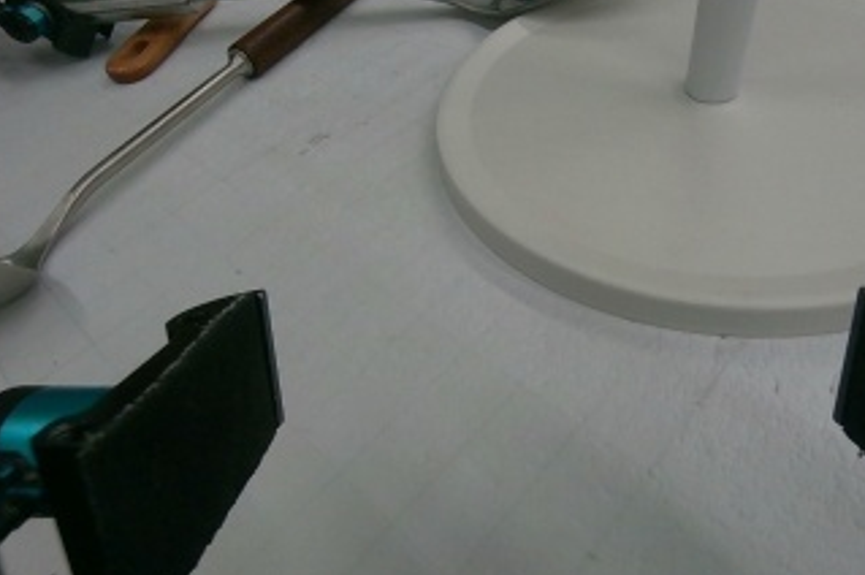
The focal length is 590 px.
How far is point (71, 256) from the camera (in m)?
0.216
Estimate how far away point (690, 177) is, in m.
0.187
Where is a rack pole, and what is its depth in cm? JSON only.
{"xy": [722, 28], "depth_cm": 19.5}
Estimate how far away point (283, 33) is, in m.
0.295
